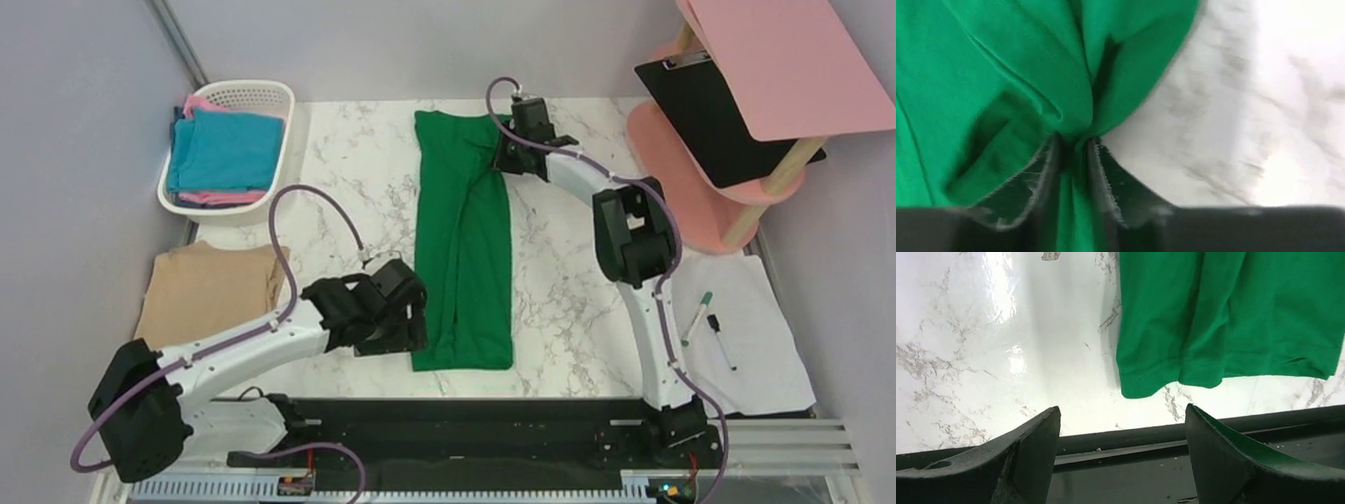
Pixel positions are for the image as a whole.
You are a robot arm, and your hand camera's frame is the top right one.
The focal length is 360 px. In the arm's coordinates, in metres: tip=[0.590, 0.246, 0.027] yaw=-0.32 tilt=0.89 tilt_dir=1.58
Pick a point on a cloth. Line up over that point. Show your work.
Cloth: pixel (1017, 31)
Spot straight below the gripper: (1074, 144)
Gap right in the image: about -0.015 m
Gap up in the image: about 0.046 m
Image right, in the arm's axes = (cos(yaw), sin(yaw)) = (cos(-0.32), sin(-0.32)) = (0.949, -0.315)
Image up, in the arm's axes = (-sin(yaw), cos(yaw)) = (0.315, 0.949)
Move = gap right * image right + gap up * image up = -0.015 * (0.949, -0.315) + 0.046 * (0.315, 0.949) = (0.000, 0.048) m
New position = tip + move = (0.590, 0.246) + (0.000, 0.048) = (0.590, 0.294) m
Length of the move = sqrt(0.000^2 + 0.048^2) = 0.048 m
Lined up already (within 0.02 m)? 0.048 >= 0.02, so no
